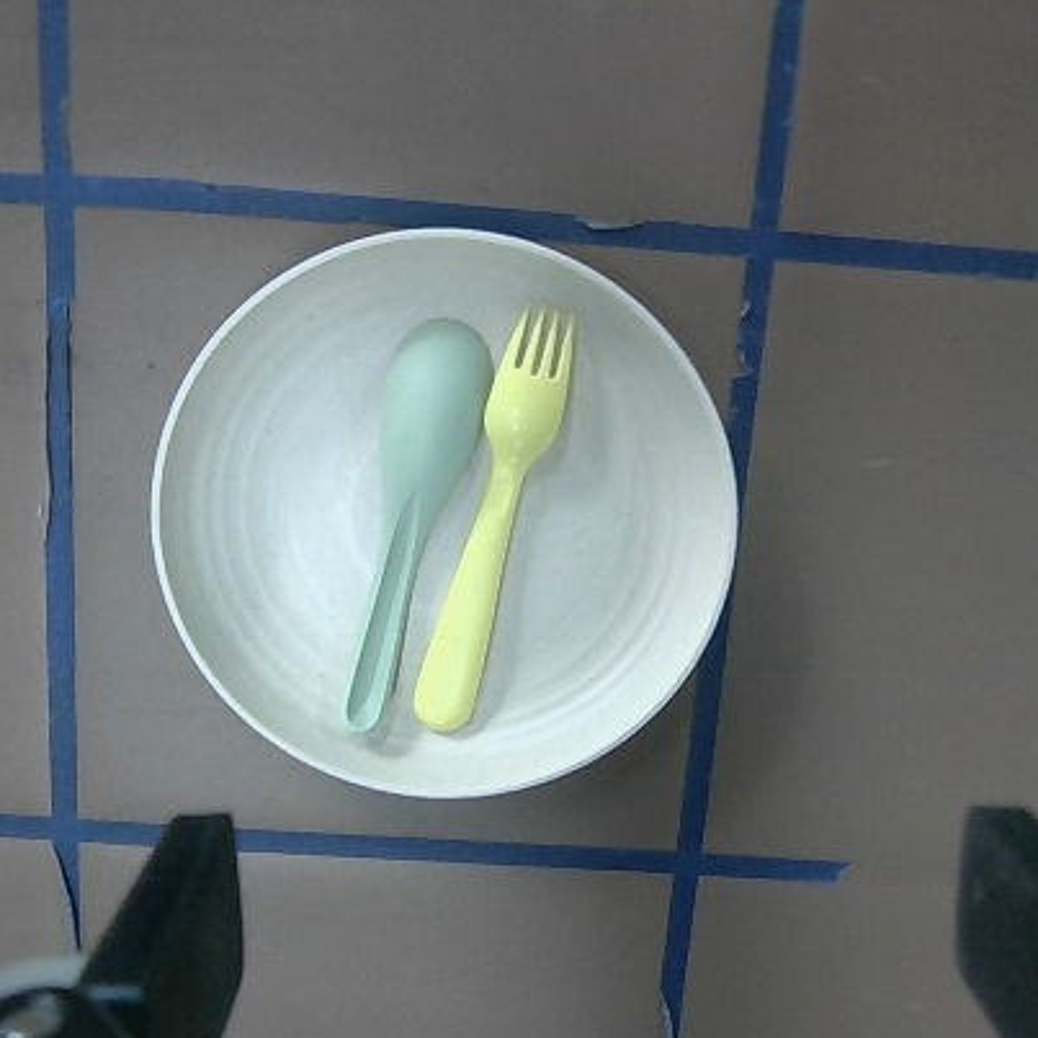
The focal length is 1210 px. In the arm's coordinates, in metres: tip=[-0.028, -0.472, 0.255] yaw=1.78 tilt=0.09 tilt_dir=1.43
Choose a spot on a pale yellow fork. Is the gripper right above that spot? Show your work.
Pale yellow fork: at (493, 560)
Where the gripper would land: (495, 482)
Gap right in the picture ~ -0.002 m
Gap up in the picture ~ -0.027 m
Picture right, in the arm's axes = (cos(yaw), sin(yaw)) = (cos(1.78), sin(1.78)) = (-0.208, 0.978)
Picture up, in the arm's axes = (-sin(yaw), cos(yaw)) = (-0.978, -0.208)
Move = gap right * picture right + gap up * picture up = -0.002 * (-0.208, 0.978) + (-0.027) * (-0.978, -0.208) = (0.027, 0.004) m
New position = tip + move = (-0.028, -0.472) + (0.027, 0.004) = (-0.001, -0.468) m
Length of the move = sqrt(0.027**2 + 0.004**2) = 0.027 m
Lined up (within 0.02 m)? 0.027 >= 0.02, so no
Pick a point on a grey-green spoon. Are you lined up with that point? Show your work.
Grey-green spoon: at (403, 490)
Where the gripper would land: (495, 482)
Gap right in the picture ~ -0.032 m
Gap up in the picture ~ -0.001 m
Picture right, in the arm's axes = (cos(yaw), sin(yaw)) = (cos(1.78), sin(1.78)) = (-0.208, 0.978)
Picture up, in the arm's axes = (-sin(yaw), cos(yaw)) = (-0.978, -0.208)
Move = gap right * picture right + gap up * picture up = -0.032 * (-0.208, 0.978) + (-0.001) * (-0.978, -0.208) = (0.008, -0.031) m
New position = tip + move = (-0.028, -0.472) + (0.008, -0.031) = (-0.020, -0.503) m
Length of the move = sqrt(0.008**2 + (-0.031)**2) = 0.032 m
Lined up (within 0.02 m)? 0.032 >= 0.02, so no
